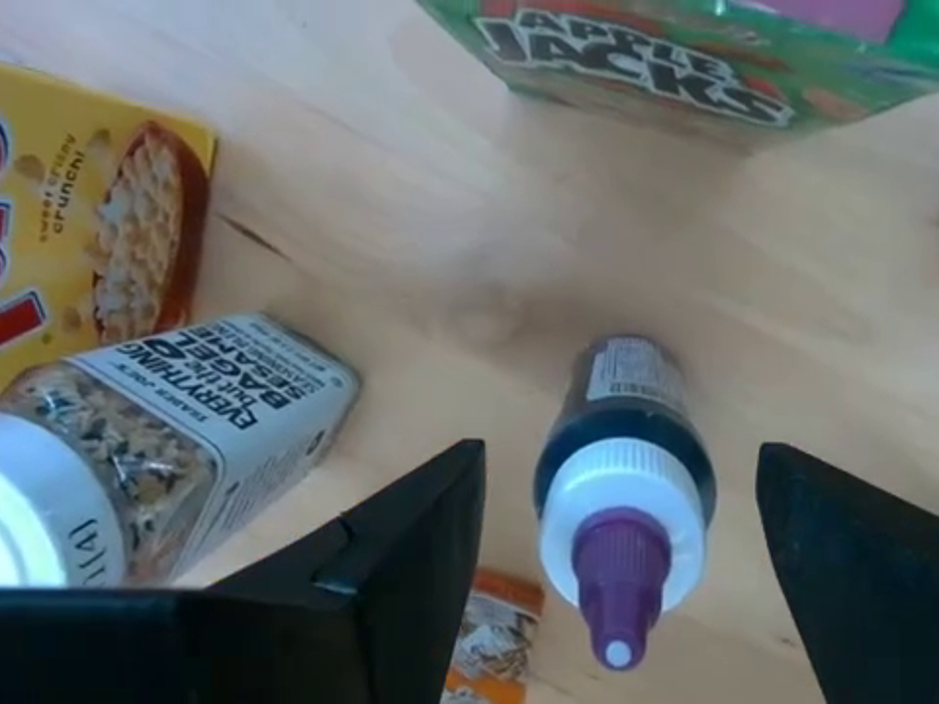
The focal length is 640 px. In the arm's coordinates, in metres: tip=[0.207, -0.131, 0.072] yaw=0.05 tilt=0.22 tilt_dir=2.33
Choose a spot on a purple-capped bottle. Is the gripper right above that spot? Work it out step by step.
Purple-capped bottle: pixel (623, 480)
Where the gripper would land: (619, 469)
Offset right in the image: about 0.001 m
Offset up in the image: about 0.002 m
Image right, in the arm's axes = (cos(yaw), sin(yaw)) = (cos(0.05), sin(0.05)) = (0.999, 0.050)
Image up, in the arm's axes = (-sin(yaw), cos(yaw)) = (-0.050, 0.999)
Move = offset right * image right + offset up * image up = 0.001 * (0.999, 0.050) + 0.002 * (-0.050, 0.999) = (0.001, 0.002) m
New position = tip + move = (0.207, -0.131) + (0.001, 0.002) = (0.208, -0.129) m
Length of the move = sqrt(0.001^2 + 0.002^2) = 0.002 m
Lined up (within 0.02 m)? 0.002 < 0.02, so yes
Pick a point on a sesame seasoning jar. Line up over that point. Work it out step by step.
Sesame seasoning jar: pixel (149, 437)
Where the gripper would land: (619, 469)
Offset right in the image: about -0.093 m
Offset up in the image: about 0.002 m
Image right, in the arm's axes = (cos(yaw), sin(yaw)) = (cos(0.05), sin(0.05)) = (0.999, 0.050)
Image up, in the arm's axes = (-sin(yaw), cos(yaw)) = (-0.050, 0.999)
Move = offset right * image right + offset up * image up = -0.093 * (0.999, 0.050) + 0.002 * (-0.050, 0.999) = (-0.093, -0.003) m
New position = tip + move = (0.207, -0.131) + (-0.093, -0.003) = (0.114, -0.134) m
Length of the move = sqrt((-0.093)^2 + (-0.003)^2) = 0.093 m
Lined up to begin with (within 0.02 m)? 0.093 >= 0.02, so no
